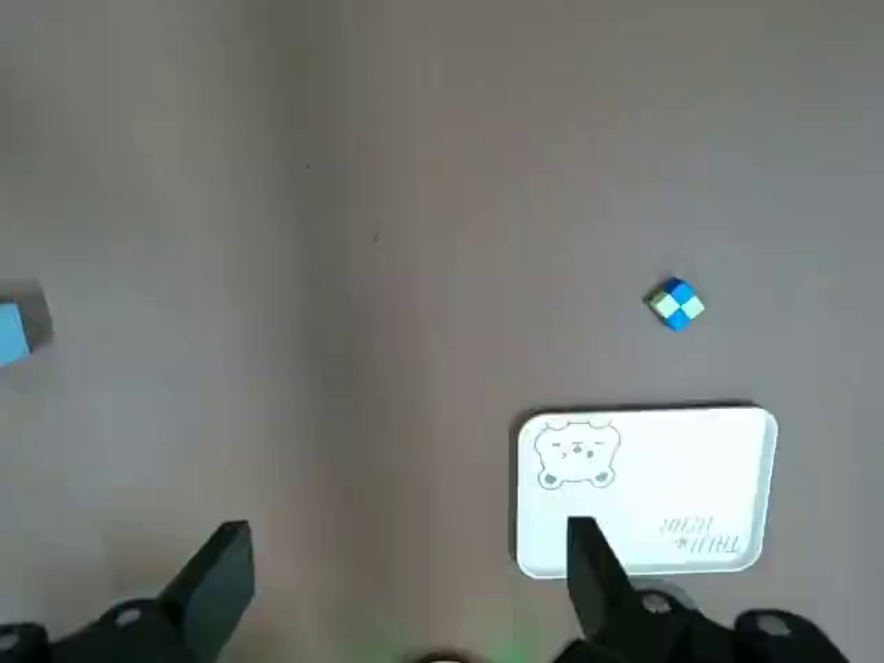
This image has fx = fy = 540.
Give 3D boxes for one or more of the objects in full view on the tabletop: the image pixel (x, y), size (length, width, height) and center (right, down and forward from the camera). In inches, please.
blue and white cube: [677, 303]; [1.8, 1.7, 0.9]; [9.9, -1.2, 22.8] in

